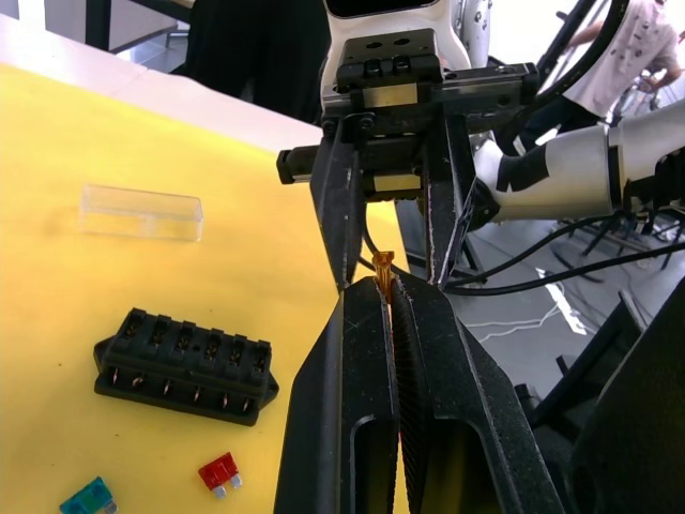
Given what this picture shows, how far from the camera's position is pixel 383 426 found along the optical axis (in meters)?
0.057

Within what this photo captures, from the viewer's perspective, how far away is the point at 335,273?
0.129 metres

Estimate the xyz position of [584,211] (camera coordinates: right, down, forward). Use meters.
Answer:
(0.189, -0.032, 0.325)

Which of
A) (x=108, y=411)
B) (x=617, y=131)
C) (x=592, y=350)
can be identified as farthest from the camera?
(x=592, y=350)

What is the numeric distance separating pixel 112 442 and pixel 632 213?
360 mm

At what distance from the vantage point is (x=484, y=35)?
0.763 feet

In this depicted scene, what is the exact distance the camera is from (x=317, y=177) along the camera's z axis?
15.6 cm

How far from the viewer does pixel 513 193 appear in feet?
1.110

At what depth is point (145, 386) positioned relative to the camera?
0.230 meters

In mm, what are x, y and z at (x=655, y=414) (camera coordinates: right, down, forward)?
(189, 97, 250)

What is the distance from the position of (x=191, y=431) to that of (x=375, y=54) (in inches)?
8.37

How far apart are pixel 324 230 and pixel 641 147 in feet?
0.862

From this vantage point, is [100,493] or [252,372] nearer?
[100,493]

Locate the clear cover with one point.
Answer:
[141,211]

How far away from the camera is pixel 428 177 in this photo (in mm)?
140

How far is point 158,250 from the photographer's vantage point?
33.4 centimetres

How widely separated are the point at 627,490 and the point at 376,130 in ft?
0.878

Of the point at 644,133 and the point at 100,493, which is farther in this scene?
the point at 644,133
